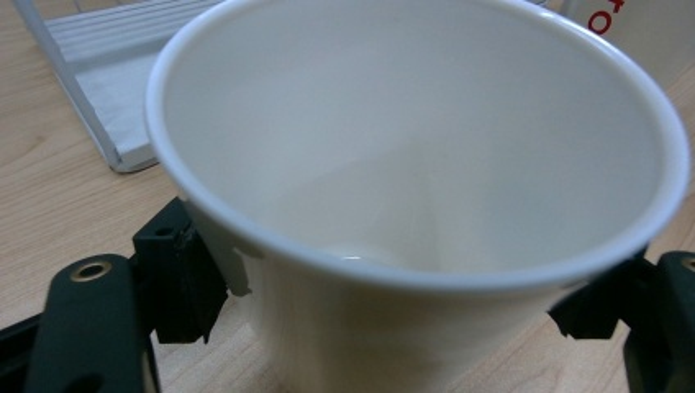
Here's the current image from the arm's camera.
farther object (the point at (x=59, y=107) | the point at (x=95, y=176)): the point at (x=59, y=107)
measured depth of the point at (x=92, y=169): 0.17 metres
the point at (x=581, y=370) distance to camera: 0.13 metres
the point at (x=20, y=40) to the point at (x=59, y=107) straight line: 0.09 metres
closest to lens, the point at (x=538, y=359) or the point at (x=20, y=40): the point at (x=538, y=359)
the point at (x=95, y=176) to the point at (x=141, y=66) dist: 0.08 metres
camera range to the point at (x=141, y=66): 0.21 metres
